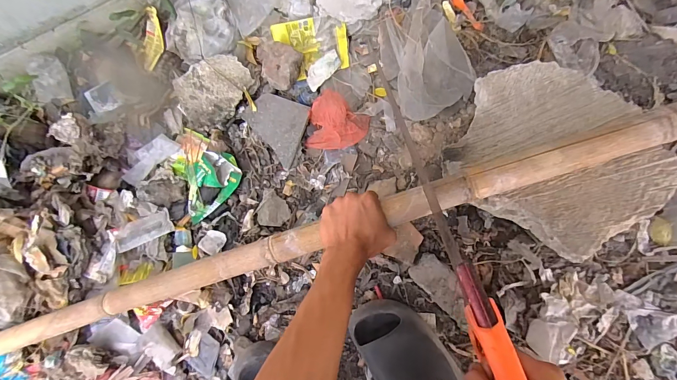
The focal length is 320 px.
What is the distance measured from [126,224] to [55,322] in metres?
0.200

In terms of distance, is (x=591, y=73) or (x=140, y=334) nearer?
(x=591, y=73)

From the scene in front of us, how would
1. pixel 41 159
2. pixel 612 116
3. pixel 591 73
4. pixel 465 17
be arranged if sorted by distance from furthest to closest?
pixel 41 159 > pixel 465 17 > pixel 591 73 > pixel 612 116

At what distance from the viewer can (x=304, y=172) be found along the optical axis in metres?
0.649

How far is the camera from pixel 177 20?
667 mm

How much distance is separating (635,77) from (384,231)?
49.7cm

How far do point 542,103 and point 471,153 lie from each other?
0.131 meters

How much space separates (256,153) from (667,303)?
2.459 feet

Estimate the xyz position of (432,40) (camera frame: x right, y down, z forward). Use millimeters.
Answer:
(168, -267, 579)

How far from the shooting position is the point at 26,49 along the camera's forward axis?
2.309 feet

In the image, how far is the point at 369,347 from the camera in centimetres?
52.7

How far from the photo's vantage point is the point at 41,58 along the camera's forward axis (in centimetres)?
72.2

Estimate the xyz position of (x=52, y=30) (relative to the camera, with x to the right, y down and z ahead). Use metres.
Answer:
(-0.606, -0.338, 0.687)

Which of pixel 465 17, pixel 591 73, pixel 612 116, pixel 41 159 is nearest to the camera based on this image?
pixel 612 116

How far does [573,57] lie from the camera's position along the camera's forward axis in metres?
0.546

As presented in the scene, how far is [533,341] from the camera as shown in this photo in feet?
1.658

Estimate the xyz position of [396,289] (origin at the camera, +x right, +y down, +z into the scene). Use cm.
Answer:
(10.4, 17.7, 57.7)

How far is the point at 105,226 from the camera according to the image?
67.8 cm

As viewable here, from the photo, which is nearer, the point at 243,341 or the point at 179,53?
the point at 243,341

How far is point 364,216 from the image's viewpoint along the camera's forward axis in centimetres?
45.9

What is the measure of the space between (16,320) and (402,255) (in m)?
0.749

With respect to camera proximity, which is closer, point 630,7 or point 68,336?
point 630,7

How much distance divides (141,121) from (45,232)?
27.9 cm
